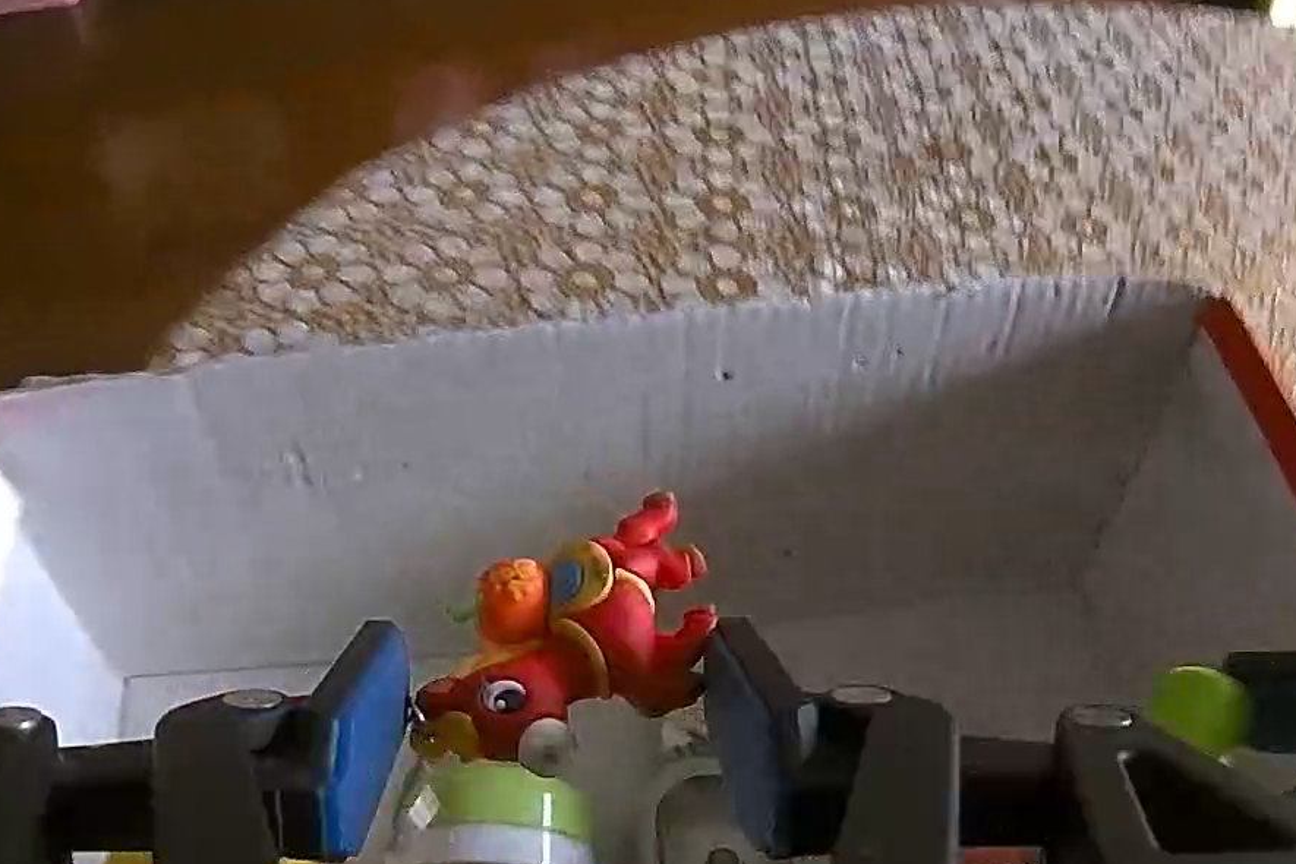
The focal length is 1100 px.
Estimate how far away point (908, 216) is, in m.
0.401
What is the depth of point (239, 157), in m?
1.308
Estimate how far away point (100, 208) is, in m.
1.254
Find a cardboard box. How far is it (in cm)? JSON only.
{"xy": [1009, 503], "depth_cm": 26.0}
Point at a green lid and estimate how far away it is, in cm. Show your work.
Location: (473, 792)
Endpoints: (427, 789), (588, 806)
Size in pixels = √((588 - 427)² + (806 - 789)²) = 162 px
True size ≈ 3.3 cm
Depth = focal length · true size / size in pixels = 1100 · 3.3 / 162 = 22.4 cm
